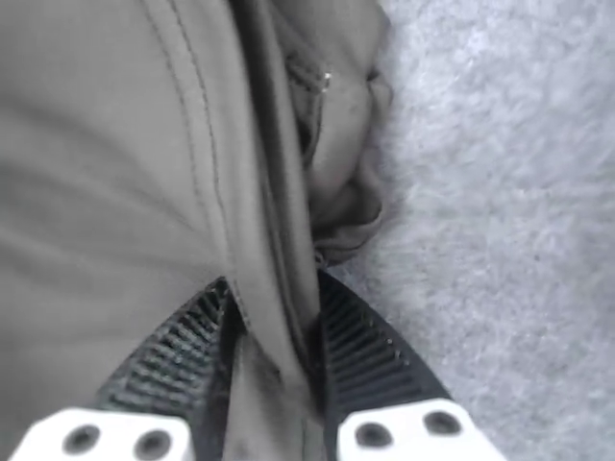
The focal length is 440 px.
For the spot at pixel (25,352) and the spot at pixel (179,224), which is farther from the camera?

Checking the spot at pixel (25,352) against the spot at pixel (179,224), the farther from the camera turns out to be the spot at pixel (25,352).

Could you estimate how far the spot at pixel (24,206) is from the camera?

The spot at pixel (24,206) is at a depth of 12.9 cm.

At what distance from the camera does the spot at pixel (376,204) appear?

The spot at pixel (376,204) sits 11.3 cm from the camera.

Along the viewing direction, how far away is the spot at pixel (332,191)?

The camera sees the spot at pixel (332,191) at a depth of 10.4 cm.

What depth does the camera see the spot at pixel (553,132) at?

The image puts the spot at pixel (553,132) at a depth of 10.6 cm.

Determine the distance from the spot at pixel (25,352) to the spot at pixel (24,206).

Straight-line distance, the spot at pixel (25,352) to the spot at pixel (24,206): 5.1 cm.

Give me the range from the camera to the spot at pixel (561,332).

The spot at pixel (561,332) has a depth from the camera of 11.7 cm.

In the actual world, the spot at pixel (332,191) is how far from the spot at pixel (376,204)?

The distance separating the spot at pixel (332,191) and the spot at pixel (376,204) is roughly 1.5 cm.

